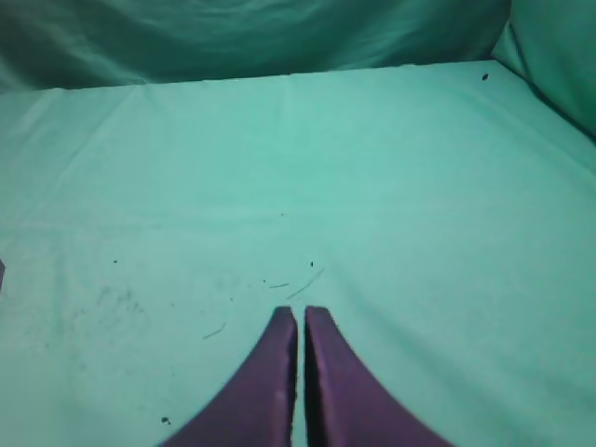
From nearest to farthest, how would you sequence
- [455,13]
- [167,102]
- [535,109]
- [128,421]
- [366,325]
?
[128,421]
[366,325]
[535,109]
[455,13]
[167,102]

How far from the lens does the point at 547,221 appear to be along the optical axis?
341 millimetres

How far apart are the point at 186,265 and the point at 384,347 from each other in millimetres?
160

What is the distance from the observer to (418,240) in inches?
13.33

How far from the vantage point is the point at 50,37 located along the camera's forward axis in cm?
57.7

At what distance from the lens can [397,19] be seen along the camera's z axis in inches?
21.95

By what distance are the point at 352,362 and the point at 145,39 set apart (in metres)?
0.583

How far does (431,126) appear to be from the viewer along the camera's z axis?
476 mm

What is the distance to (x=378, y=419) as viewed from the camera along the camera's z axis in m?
0.069

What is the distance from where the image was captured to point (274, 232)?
36.5 cm

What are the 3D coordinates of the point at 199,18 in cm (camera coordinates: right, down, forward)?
(-12.1, -22.6, 55.2)

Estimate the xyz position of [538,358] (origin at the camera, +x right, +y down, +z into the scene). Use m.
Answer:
(0.131, 0.083, 0.253)

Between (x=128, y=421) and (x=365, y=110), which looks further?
(x=365, y=110)

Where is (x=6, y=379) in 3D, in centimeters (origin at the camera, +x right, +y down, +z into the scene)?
(-17.9, 10.5, 28.0)

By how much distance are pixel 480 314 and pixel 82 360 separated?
0.246 meters

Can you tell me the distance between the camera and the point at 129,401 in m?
0.259

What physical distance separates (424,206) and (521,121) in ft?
0.565

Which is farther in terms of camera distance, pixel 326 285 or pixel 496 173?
pixel 496 173

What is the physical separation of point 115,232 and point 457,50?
467 mm

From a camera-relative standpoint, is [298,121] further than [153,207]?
Yes

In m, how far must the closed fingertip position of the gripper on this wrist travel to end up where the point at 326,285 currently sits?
0.195

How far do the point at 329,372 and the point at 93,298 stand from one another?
11.47 inches

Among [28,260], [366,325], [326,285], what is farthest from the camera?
[28,260]

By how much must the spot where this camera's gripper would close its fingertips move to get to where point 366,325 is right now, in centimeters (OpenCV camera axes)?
(4.2, 4.8, 16.2)

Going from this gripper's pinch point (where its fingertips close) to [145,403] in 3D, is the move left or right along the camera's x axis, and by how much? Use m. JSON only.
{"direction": "left", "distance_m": 0.085}

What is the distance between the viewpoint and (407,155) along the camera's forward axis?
0.435 metres

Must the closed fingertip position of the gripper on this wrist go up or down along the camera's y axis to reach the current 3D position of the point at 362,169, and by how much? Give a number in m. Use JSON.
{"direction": "up", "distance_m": 0.060}
